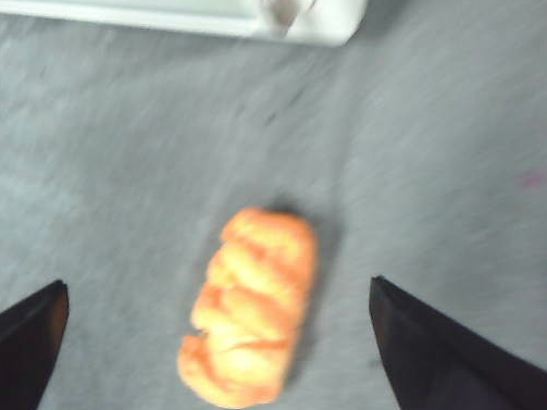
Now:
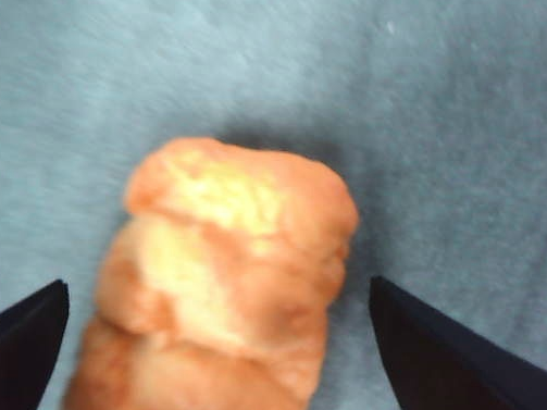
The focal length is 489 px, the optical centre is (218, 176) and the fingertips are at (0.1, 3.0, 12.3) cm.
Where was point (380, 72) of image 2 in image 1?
[346, 183]
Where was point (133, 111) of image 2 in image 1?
[230, 198]
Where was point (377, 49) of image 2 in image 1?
[345, 172]
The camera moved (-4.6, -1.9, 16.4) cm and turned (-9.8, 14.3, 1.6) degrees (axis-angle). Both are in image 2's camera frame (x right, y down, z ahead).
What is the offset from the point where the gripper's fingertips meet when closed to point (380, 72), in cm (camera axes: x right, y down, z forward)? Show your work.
In image 1: (346, 183)
Lens distortion: small
With the camera's turn undone = (346, 183) rotated by (9.8, -14.3, -1.6) degrees = (221, 98)
Shift in x = 221 - 380 = -159 px
Pixels from centre = 221 - 218 = 3 px
Depth = (focal length · move right - pixels from centre · move ahead) / shift = (489 · (-4.6) - 3 · 16.4) / (-159) = (-2249.4 - 49.2) / (-159) = -2298.6 / (-159) = 14.5 cm
Right of the camera = (x - centre x) · depth / focal length = (380 - 218) · 14.5 / 489 = 4.8 cm
Down from the camera = (y - centre y) · depth / focal length = (72 - 176) · 14.5 / 489 = -3.1 cm
From the fingertips = (right, down, depth) - fingertips = (4.8, -3.1, 14.5) - (0.1, 3.0, 12.3) = (4.7, -6.1, 2.2) cm
Between the fingers? no
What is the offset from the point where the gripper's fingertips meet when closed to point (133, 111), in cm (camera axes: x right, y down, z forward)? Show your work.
In image 1: (230, 198)
Lens distortion: small
With the camera's turn undone = (230, 198) rotated by (9.8, -14.3, -1.6) degrees = (105, 114)
Shift in x = 105 - 133 = -28 px
Pixels from centre = 105 - 218 = -113 px
Depth = (focal length · move right - pixels from centre · move ahead) / shift = (489 · (-4.6) - (-113) · 16.4) / (-28) = (-2249.4 - (-1853.2)) / (-28) = -396.2 / (-28) = 14.2 cm
Right of the camera = (x - centre x) · depth / focal length = (133 - 218) · 14.2 / 489 = -2.5 cm
Down from the camera = (y - centre y) · depth / focal length = (111 - 176) · 14.2 / 489 = -1.9 cm
From the fingertips = (right, down, depth) - fingertips = (-2.5, -1.9, 14.2) - (0.1, 3.0, 12.3) = (-2.6, -4.9, 1.9) cm
Between the fingers? no
